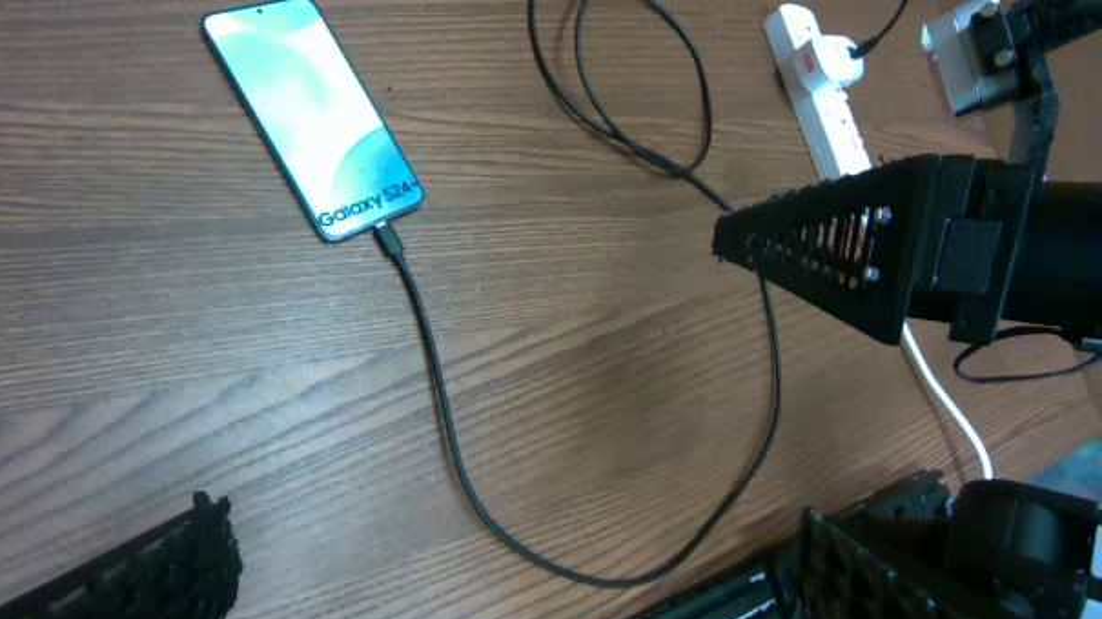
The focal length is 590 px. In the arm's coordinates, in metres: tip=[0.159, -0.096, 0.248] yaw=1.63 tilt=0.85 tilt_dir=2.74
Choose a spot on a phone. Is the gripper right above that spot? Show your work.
Phone: at (274, 44)
Spot straight below the gripper: (297, 508)
Offset right in the picture ≈ -0.046 m
Offset up in the picture ≈ 0.280 m
Picture right, in the arm's axes = (cos(yaw), sin(yaw)) = (cos(1.63), sin(1.63)) = (-0.059, 0.998)
Picture up, in the arm's axes = (-sin(yaw), cos(yaw)) = (-0.998, -0.059)
Move = offset right × picture right + offset up × picture up = -0.046 × (-0.059, 0.998) + 0.280 × (-0.998, -0.059) = (-0.277, -0.062) m
Goal = tip + move = (0.159, -0.096) + (-0.277, -0.062) = (-0.118, -0.158) m
Length of the move = √((-0.277)² + (-0.062)²) = 0.284 m
Lined up (within 0.02 m)? 0.284 ≥ 0.02, so no
